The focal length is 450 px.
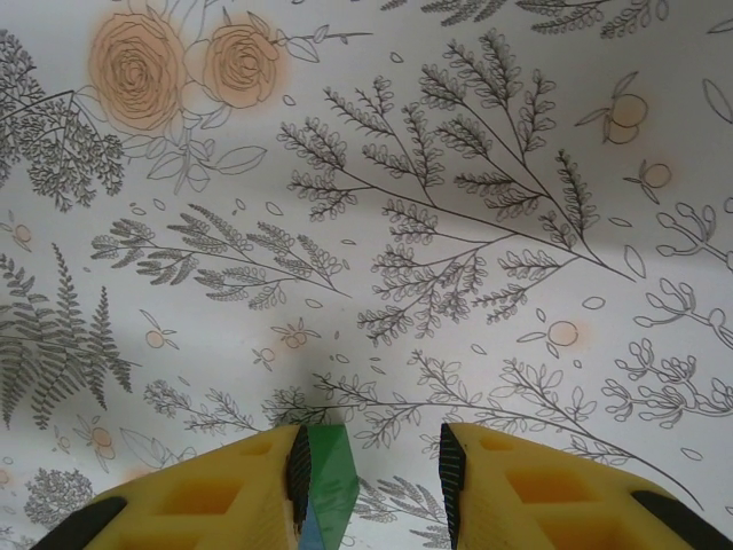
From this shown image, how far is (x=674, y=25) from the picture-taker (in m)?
0.118

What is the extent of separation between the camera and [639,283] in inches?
5.38

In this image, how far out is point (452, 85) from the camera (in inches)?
5.30

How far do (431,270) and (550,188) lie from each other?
45 mm

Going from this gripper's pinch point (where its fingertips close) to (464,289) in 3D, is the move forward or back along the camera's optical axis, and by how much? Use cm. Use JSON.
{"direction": "forward", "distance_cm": 5.7}

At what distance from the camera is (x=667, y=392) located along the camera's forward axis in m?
0.143

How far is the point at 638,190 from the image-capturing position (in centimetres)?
13.0

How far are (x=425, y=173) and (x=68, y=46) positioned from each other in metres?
0.139

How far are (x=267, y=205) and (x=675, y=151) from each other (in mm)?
128

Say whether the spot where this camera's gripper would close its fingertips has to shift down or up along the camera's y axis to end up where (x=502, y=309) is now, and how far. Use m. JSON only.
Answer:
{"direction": "up", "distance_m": 0.024}

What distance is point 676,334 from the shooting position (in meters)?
0.138

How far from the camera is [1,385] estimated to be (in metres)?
0.220

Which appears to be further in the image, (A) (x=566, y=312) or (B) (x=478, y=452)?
(A) (x=566, y=312)

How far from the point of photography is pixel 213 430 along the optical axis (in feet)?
0.636

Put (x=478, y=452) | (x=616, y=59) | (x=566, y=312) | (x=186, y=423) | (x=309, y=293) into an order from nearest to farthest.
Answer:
(x=478, y=452) < (x=616, y=59) < (x=566, y=312) < (x=309, y=293) < (x=186, y=423)

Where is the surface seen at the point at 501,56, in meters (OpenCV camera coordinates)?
(0.038, -0.063, 0.129)

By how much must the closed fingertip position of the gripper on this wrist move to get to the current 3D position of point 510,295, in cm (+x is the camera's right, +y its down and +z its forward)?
(4.5, -2.9, 5.4)

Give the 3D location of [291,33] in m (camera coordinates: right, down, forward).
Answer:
(-0.025, -0.077, 0.142)

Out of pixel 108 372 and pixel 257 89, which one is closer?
pixel 257 89

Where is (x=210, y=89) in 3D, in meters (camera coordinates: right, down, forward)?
(-0.055, -0.064, 0.153)

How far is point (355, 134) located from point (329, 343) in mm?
76

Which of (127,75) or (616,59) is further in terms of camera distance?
(127,75)

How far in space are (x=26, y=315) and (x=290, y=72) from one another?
0.547ft

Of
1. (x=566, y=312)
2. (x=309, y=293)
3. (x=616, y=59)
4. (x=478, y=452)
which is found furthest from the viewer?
(x=309, y=293)

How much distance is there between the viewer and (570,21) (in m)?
0.123

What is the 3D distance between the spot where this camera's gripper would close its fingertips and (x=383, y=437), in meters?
0.085

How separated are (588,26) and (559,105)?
0.070ft
